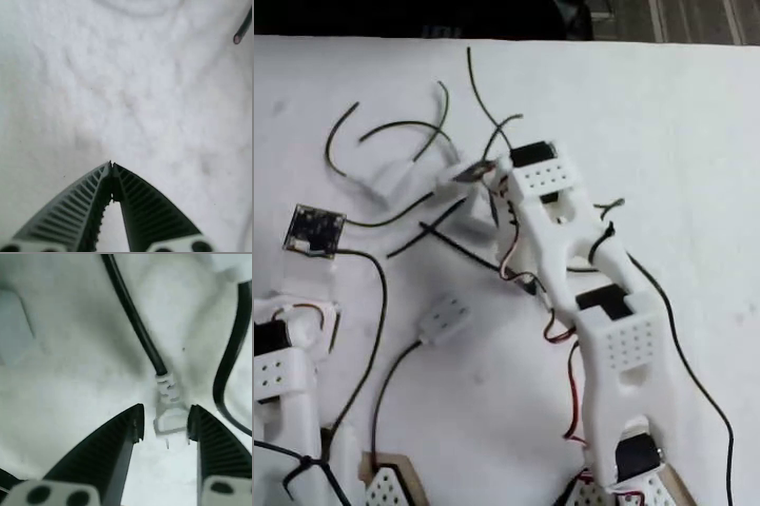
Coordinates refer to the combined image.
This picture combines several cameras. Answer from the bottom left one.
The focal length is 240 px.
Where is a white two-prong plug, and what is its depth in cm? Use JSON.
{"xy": [170, 414], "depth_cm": 12.8}
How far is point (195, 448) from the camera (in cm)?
16.0
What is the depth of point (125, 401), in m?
0.141
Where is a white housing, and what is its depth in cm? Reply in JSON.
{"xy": [4, 328], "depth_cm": 10.0}
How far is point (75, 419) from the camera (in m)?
0.160
